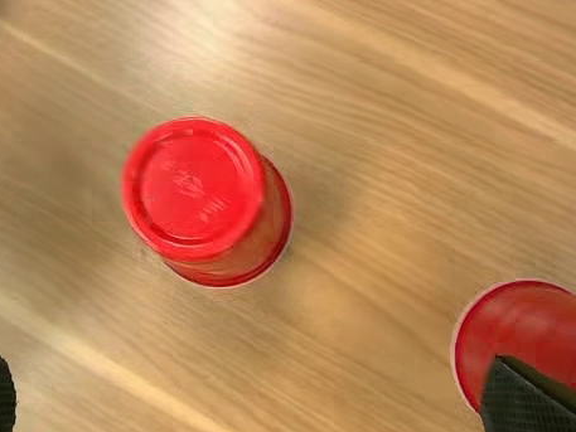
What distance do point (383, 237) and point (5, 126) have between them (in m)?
0.27

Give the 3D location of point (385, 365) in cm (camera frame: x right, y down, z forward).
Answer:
(6.0, 9.4, 31.5)

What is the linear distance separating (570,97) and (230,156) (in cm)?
25.3

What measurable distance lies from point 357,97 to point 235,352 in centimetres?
18.5

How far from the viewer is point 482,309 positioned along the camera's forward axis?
0.31 metres

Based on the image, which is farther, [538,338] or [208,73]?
[208,73]

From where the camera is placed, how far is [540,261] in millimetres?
325

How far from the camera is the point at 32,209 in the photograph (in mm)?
314

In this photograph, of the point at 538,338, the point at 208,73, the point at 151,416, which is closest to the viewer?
the point at 538,338

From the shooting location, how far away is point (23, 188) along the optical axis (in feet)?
1.03

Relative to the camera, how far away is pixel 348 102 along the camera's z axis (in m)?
0.33

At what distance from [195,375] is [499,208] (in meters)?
0.22

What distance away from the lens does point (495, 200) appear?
12.89 inches

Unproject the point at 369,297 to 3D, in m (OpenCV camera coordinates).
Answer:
(0.051, 0.052, 0.318)

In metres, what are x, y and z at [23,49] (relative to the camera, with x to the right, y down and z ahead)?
(-0.186, -0.117, 0.324)

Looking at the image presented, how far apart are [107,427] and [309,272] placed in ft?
0.53

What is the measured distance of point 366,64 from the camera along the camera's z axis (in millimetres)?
332

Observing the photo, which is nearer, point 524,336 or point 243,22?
point 524,336

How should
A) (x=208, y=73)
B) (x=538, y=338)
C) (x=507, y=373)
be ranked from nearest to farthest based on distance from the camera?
(x=507, y=373)
(x=538, y=338)
(x=208, y=73)

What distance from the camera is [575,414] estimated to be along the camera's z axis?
0.237ft

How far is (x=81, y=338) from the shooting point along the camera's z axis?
308 millimetres

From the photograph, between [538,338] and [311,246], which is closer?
[538,338]

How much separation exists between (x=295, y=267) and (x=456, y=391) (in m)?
0.12
